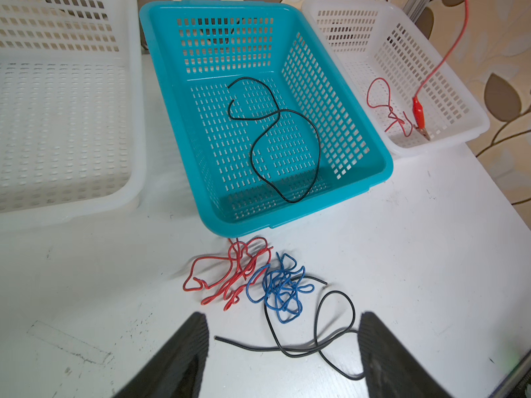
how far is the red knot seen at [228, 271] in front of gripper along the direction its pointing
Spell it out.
Fourteen centimetres
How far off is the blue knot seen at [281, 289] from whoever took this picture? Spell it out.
Thirty centimetres
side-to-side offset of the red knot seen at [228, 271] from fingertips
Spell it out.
Seven centimetres to the left
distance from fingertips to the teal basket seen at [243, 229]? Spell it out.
Thirteen centimetres
